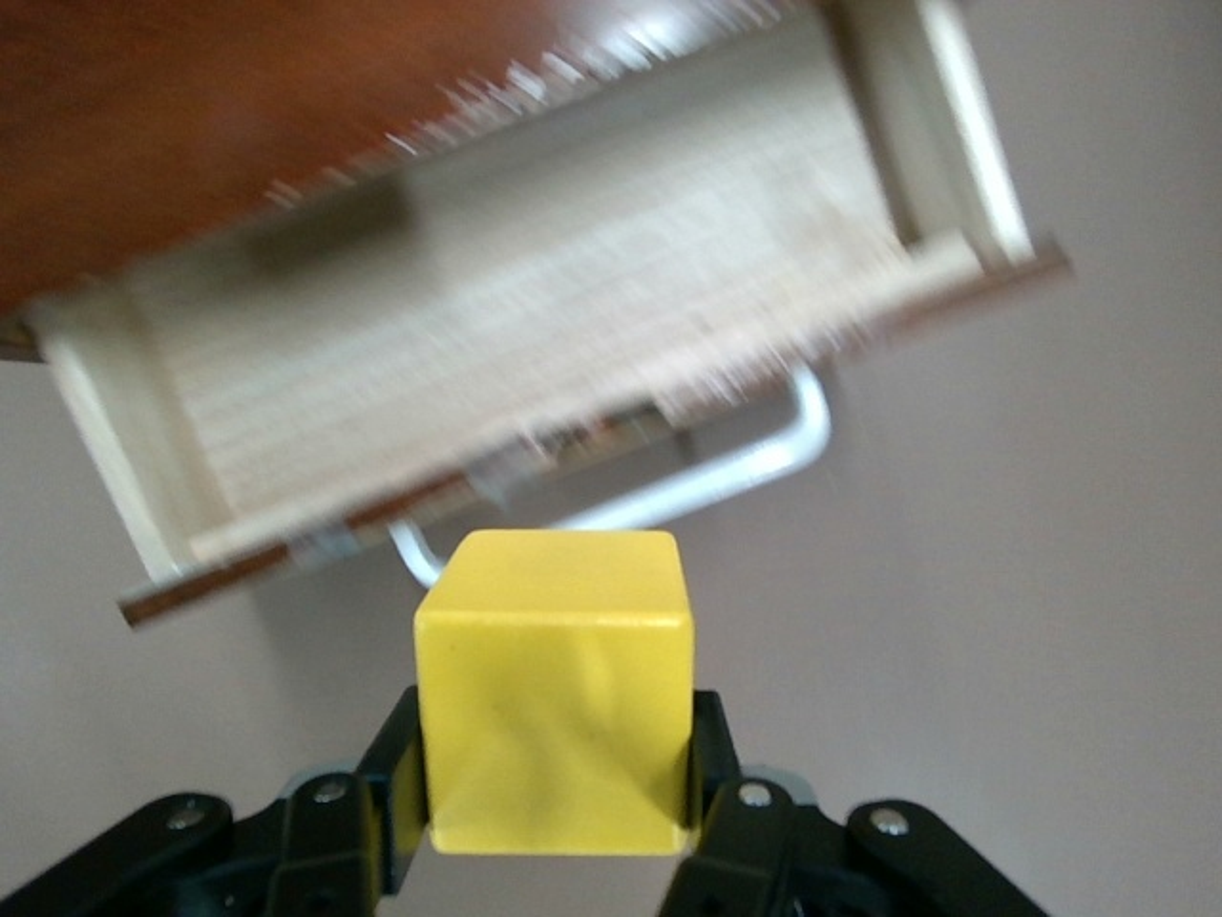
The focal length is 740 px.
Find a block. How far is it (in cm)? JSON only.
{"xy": [552, 688], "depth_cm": 13.3}
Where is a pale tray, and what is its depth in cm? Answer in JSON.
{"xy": [537, 318], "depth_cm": 29.7}
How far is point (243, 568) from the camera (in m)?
0.238
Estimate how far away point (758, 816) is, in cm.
10.9
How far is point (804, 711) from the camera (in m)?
0.438
